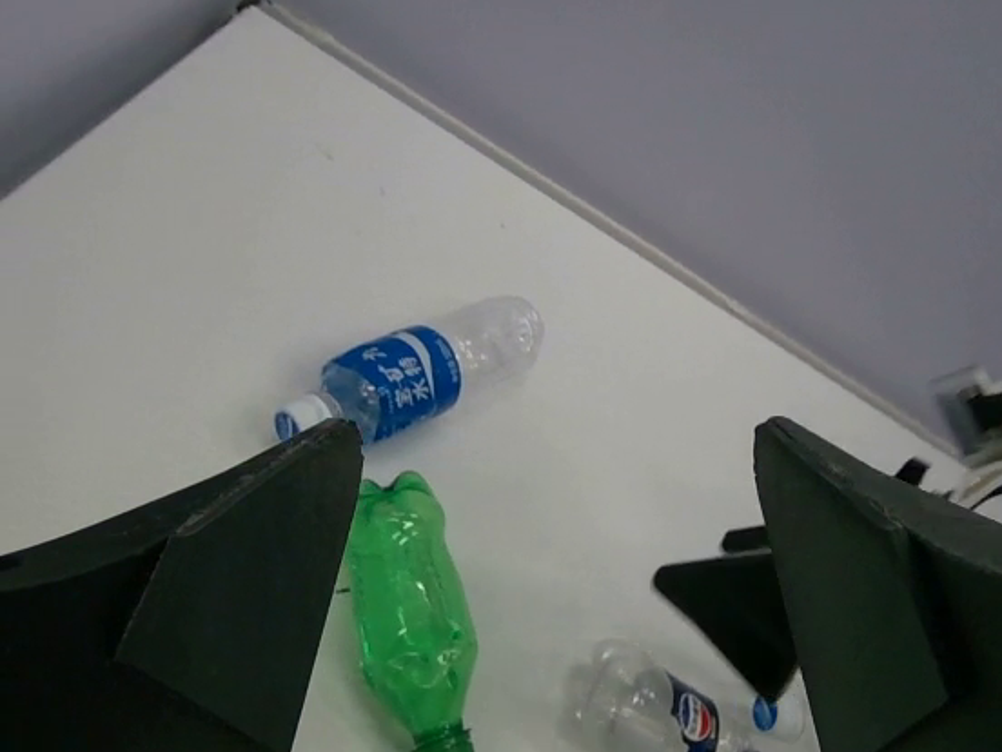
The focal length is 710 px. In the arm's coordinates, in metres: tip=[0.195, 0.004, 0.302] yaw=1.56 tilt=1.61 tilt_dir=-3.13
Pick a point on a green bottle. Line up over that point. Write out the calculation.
Green bottle: at (418, 634)
Where the gripper would land: (230, 738)
Offset right in the picture ≈ 0.068 m
Offset up in the picture ≈ 0.050 m
Picture right, in the arm's axes = (cos(yaw), sin(yaw)) = (cos(1.56), sin(1.56)) = (0.011, 1.000)
Picture up, in the arm's axes = (-sin(yaw), cos(yaw)) = (-1.000, 0.011)
Move = offset right * picture right + offset up * picture up = 0.068 * (0.011, 1.000) + 0.050 * (-1.000, 0.011) = (-0.049, 0.069) m
New position = tip + move = (0.195, 0.004) + (-0.049, 0.069) = (0.146, 0.073) m
Length of the move = sqrt((-0.049)^2 + 0.069^2) = 0.085 m
Lined up to begin with (within 0.02 m)? 0.085 >= 0.02, so no
